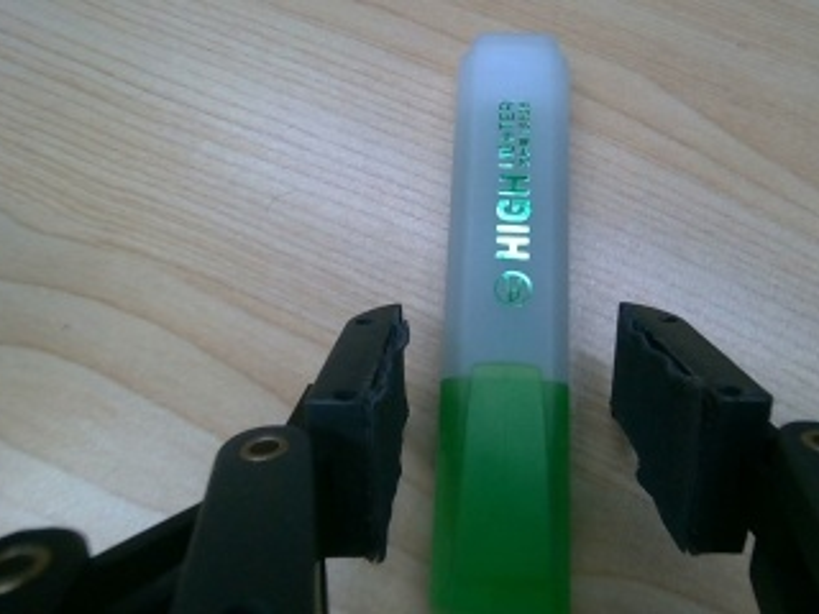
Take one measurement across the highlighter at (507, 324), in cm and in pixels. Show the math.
Real size ~ 2.3 cm
Opposite edges: (446, 324), (566, 324)
Apparent size = 566 - 446 = 120 px
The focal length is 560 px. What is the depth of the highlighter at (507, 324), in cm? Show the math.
Depth = focal length * real size / apparent size = 560 * 2.3 / 120 = 10.7 cm
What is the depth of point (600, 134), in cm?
13.3
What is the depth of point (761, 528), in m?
0.07
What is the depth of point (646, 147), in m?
0.13
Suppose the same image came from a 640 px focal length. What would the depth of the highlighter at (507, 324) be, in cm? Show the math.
Depth = focal length * real size / apparent size = 640 * 2.3 / 120 = 12.3 cm
